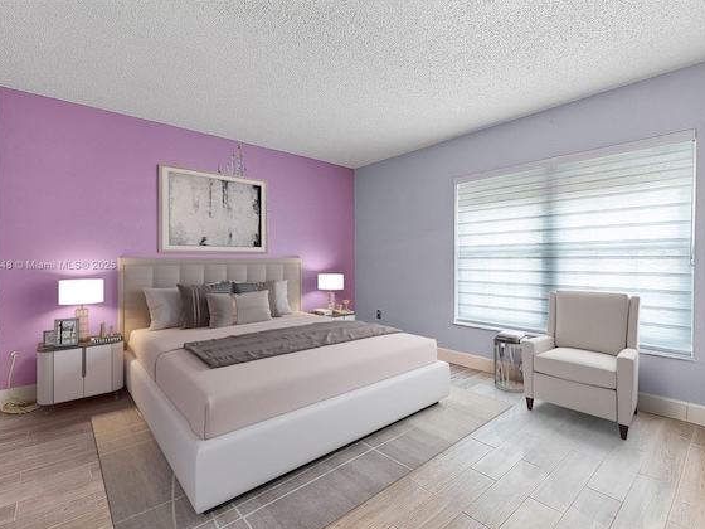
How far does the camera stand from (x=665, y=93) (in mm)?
2783

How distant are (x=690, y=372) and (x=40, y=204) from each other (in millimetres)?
5580

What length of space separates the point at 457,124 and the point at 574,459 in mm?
3238

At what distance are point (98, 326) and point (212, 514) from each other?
2.53 metres

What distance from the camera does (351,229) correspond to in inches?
226

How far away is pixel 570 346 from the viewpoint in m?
3.06

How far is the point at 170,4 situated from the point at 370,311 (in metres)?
4.32

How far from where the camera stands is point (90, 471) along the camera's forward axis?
211 centimetres

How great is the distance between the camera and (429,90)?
3.08 metres

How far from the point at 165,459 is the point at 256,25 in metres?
2.81

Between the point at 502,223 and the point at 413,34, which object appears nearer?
the point at 413,34

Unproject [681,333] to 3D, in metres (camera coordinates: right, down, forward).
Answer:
(2.62, 0.55, 2.76)

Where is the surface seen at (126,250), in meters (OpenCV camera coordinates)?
(-2.31, -0.15, 3.64)

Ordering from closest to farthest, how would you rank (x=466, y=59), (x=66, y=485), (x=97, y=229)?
(x=66, y=485) < (x=466, y=59) < (x=97, y=229)

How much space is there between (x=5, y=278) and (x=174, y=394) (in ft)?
7.05

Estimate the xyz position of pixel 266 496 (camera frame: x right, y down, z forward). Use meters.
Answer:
(-0.46, 1.24, 1.88)

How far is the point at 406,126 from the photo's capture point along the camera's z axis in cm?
393

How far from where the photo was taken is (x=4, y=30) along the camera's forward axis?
2337mm

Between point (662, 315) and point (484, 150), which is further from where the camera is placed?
point (484, 150)

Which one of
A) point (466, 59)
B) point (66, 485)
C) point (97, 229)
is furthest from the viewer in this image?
point (97, 229)

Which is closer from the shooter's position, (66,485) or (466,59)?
(66,485)

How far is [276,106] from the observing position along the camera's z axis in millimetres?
3416

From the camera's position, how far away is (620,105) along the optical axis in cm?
301
